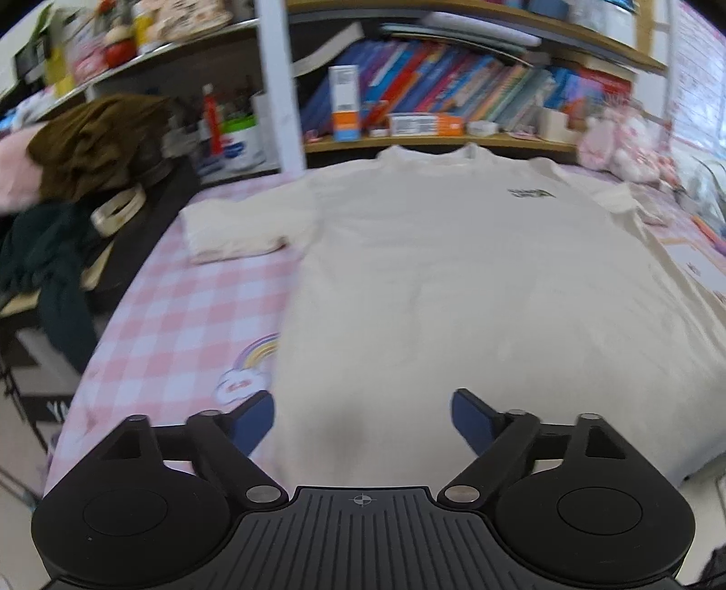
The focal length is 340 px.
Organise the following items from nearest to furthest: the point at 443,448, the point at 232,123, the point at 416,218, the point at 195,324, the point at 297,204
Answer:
the point at 443,448, the point at 195,324, the point at 416,218, the point at 297,204, the point at 232,123

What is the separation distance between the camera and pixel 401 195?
17.46 inches

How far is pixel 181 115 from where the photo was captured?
589 millimetres

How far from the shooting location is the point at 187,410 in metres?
0.209

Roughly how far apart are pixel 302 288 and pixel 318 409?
112 millimetres

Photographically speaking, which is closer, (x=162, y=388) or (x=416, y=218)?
(x=162, y=388)

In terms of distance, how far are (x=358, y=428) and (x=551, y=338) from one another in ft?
0.533

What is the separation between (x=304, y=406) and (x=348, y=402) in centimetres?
2.8

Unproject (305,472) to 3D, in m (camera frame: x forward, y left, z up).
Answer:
(0.175, 0.033, -0.090)

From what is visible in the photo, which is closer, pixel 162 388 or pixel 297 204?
pixel 162 388

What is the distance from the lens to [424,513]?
5.4 cm

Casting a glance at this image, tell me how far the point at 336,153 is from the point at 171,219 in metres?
0.321

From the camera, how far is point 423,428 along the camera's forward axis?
0.193 m

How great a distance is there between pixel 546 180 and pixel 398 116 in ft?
0.940

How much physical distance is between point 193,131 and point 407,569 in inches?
32.06

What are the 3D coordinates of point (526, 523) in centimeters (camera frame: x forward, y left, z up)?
(4.7, -2.9, -3.8)

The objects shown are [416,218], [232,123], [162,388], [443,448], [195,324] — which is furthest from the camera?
[232,123]

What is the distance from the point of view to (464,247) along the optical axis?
33.7cm

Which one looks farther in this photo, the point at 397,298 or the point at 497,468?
the point at 397,298

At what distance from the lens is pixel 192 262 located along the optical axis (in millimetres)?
353

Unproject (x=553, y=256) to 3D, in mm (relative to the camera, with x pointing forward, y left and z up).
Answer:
(321, -204, 61)

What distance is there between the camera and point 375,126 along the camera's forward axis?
57.8cm

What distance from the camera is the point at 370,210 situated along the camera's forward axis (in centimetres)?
41.3
